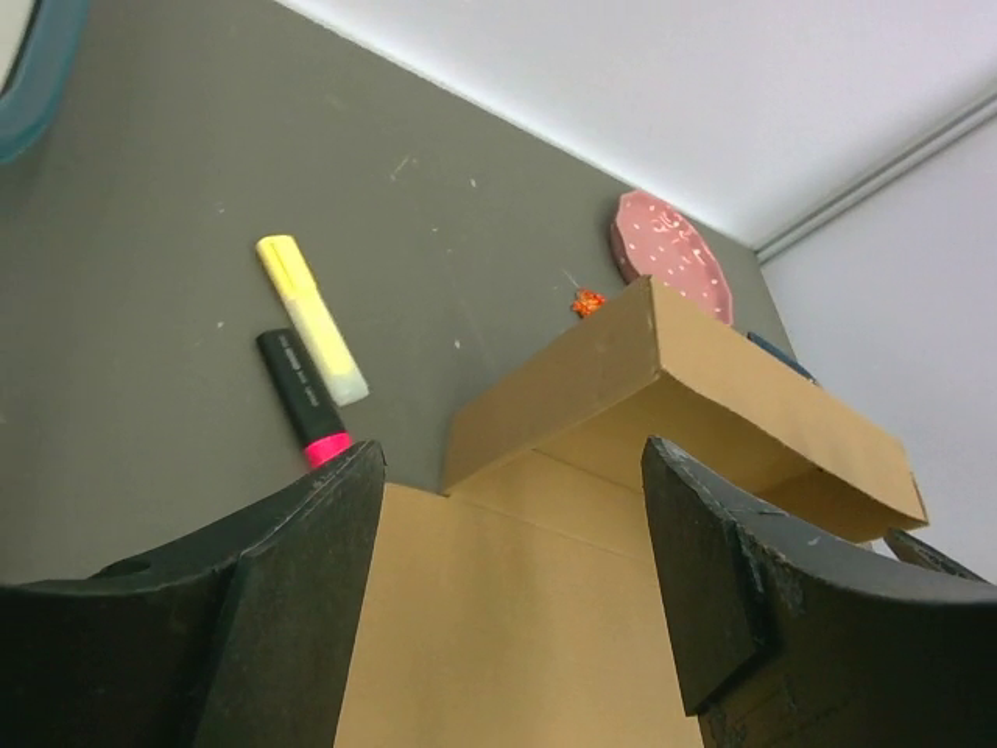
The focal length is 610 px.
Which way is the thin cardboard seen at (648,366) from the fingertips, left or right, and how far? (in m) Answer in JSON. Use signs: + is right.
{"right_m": 0.062}

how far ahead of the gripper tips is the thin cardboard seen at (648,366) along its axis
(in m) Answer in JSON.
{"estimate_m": 0.100}

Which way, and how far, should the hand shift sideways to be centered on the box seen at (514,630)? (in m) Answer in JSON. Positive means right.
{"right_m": 0.004}

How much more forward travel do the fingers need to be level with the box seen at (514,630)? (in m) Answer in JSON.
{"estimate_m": 0.040}

